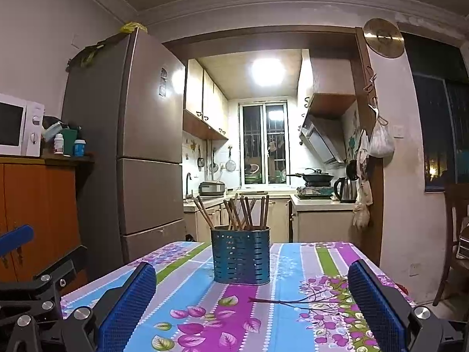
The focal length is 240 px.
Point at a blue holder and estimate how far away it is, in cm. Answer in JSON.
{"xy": [239, 253], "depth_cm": 57.3}
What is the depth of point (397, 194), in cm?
140.6
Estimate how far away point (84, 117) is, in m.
1.02
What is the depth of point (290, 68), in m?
2.63
